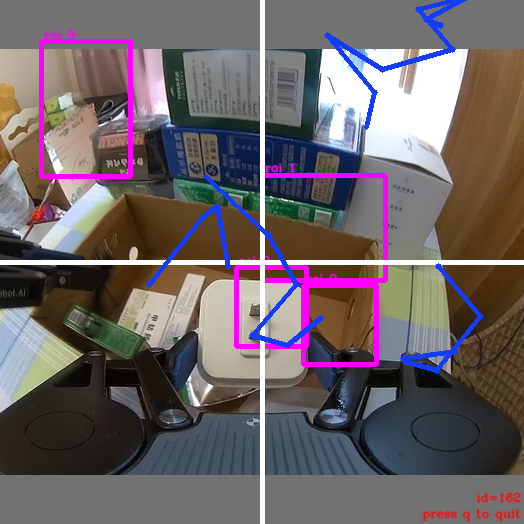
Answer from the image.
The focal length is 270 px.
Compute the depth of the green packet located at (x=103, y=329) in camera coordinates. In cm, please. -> 25.5 cm
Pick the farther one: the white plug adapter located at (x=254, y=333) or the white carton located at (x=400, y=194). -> the white carton
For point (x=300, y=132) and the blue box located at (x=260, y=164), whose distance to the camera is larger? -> the blue box located at (x=260, y=164)
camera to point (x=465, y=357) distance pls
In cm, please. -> 63.0 cm
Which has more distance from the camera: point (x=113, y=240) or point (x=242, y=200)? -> point (x=242, y=200)
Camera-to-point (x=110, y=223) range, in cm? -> 32.2 cm
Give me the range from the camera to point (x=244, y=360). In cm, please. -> 11.3 cm
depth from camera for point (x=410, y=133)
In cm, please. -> 36.4 cm
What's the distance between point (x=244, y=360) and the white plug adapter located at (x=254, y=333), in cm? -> 1.2 cm
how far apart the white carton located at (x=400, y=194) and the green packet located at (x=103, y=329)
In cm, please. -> 39.7 cm
